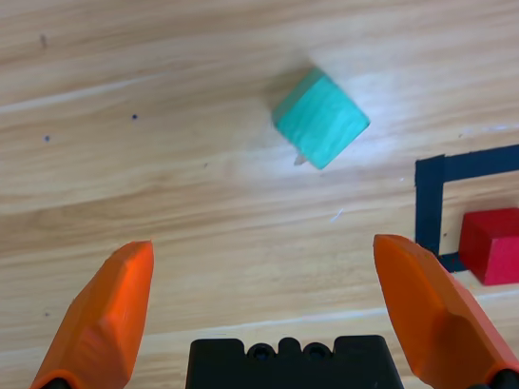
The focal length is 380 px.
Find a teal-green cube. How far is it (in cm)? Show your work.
Location: (319, 118)
Edge pixels: (292, 144), (345, 93)
Span in the image = sqrt((345 - 292)^2 + (144 - 93)^2) = 74 px
True span: about 4.0 cm
Distance from the camera = focal length * true span / span in the image = 380 * 4.0 / 74 = 20.5 cm
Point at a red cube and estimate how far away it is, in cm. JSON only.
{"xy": [504, 247], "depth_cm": 24.8}
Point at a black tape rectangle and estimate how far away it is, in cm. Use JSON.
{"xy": [431, 195], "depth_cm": 27.5}
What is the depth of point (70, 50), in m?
0.24
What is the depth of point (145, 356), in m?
0.36
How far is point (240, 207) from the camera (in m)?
0.28
